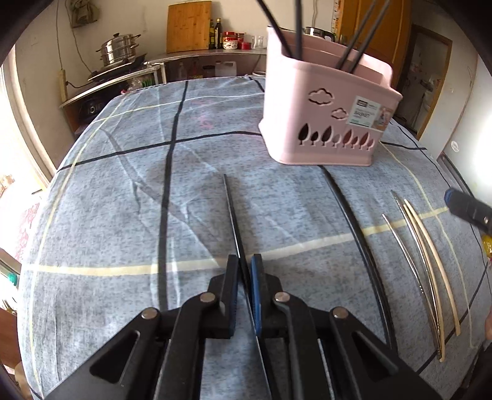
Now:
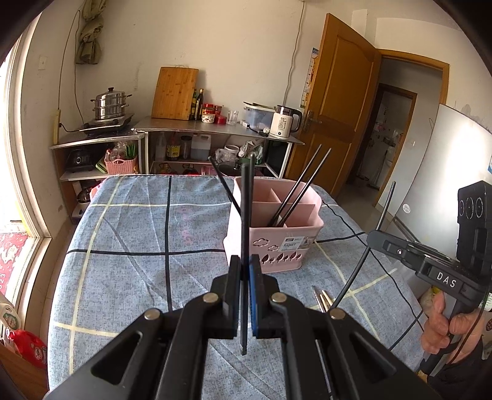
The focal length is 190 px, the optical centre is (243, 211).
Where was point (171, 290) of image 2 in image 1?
[171, 187]
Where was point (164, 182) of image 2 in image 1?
[179, 84]
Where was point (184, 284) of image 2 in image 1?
[195, 175]
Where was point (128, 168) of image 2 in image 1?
hidden
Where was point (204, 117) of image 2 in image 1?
[226, 43]
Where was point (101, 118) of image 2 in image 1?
[110, 62]
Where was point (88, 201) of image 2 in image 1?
hidden
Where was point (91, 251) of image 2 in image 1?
[76, 164]
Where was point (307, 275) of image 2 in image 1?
[382, 176]
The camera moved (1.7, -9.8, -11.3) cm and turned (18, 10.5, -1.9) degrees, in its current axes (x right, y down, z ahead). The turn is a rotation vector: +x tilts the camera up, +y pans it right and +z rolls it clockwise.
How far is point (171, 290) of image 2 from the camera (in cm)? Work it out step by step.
Same point in image 1: (171, 187)
Lens distortion: too large to triangulate
Depth by eye ≈ 26.1 cm
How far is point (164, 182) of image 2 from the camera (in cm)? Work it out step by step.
Same point in image 1: (179, 84)
Lens distortion: too large to triangulate
Depth by eye ≈ 50.7 cm
